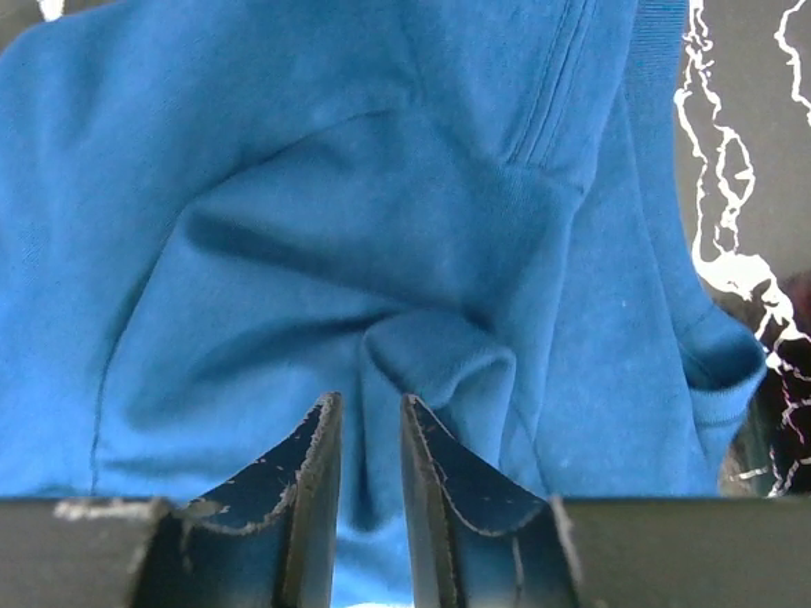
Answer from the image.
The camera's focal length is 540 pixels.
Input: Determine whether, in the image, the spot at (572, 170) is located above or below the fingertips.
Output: Above.
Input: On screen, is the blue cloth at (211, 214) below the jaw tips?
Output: No.
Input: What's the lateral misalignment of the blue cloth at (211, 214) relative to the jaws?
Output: 4 cm to the left.
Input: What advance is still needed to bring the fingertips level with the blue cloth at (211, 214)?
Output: 4 cm.
